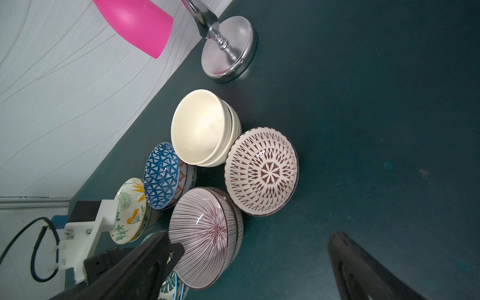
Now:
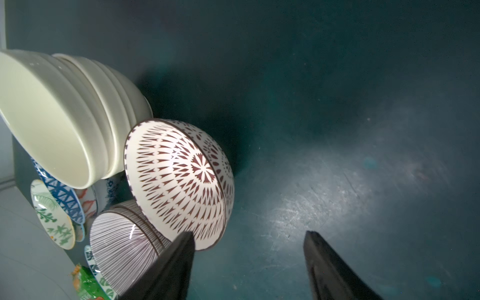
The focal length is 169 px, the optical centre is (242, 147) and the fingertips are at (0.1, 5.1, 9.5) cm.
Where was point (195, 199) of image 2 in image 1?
[260, 195]
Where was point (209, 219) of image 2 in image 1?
[271, 204]
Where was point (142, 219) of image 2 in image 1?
[222, 196]
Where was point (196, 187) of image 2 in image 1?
[261, 187]
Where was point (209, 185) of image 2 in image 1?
[272, 185]
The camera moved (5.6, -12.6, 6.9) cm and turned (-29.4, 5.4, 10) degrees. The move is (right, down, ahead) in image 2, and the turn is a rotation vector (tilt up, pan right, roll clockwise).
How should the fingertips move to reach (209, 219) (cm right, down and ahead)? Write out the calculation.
Match in image 1: (271, 204)
Lens distortion: small
Corrected for the turn = (271, 204) rotated by (29.4, -5.4, -10) degrees = (255, 111)
Disparity in y = 111 - 219 = -108 px
Pixels from centre = 111 - 147 = -36 px
Depth = (focal length · move down - pixels from centre · move ahead) / disparity = (169 · (-12.6) - (-36) · 6.9) / (-108) = (-2129.4 - (-248.4)) / (-108) = -1881 / (-108) = 17.4 cm
Right of the camera ≈ -3.3 cm
Down from the camera ≈ 6.9 cm
Offset = (right, down, depth) - fingertips = (-3.3, 6.9, 17.4) - (0.1, 5.1, 9.5) = (-3.4, 1.8, 7.9) cm
If I closed now, would that point be between the fingertips? no
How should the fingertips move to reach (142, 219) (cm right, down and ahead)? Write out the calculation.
Match in image 1: (222, 196)
Lens distortion: small
Corrected for the turn = (222, 196) rotated by (29.4, -5.4, -10) degrees = (207, 112)
Disparity in y = 112 - 219 = -107 px
Pixels from centre = 112 - 147 = -35 px
Depth = (focal length · move down - pixels from centre · move ahead) / disparity = (169 · (-12.6) - (-35) · 6.9) / (-107) = (-2129.4 - (-241.5)) / (-107) = -1887.9 / (-107) = 17.6 cm
Right of the camera ≈ -10.4 cm
Down from the camera ≈ 7.1 cm
Offset = (right, down, depth) - fingertips = (-10.4, 7.1, 17.6) - (0.1, 5.1, 9.5) = (-10.5, 2.0, 8.1) cm
If I closed now, would that point be between the fingertips? no
